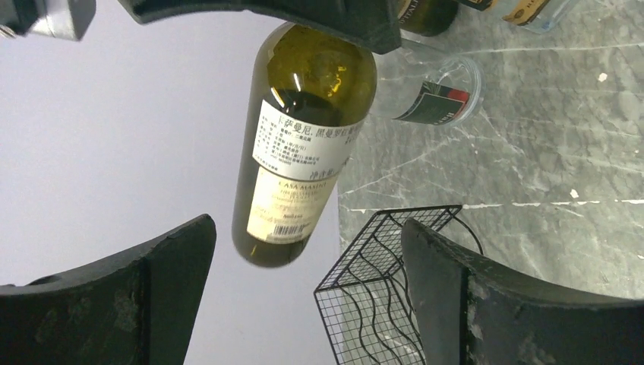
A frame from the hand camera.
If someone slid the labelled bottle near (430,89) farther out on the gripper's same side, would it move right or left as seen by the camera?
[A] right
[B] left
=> A
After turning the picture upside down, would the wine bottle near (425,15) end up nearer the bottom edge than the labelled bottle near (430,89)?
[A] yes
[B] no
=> A
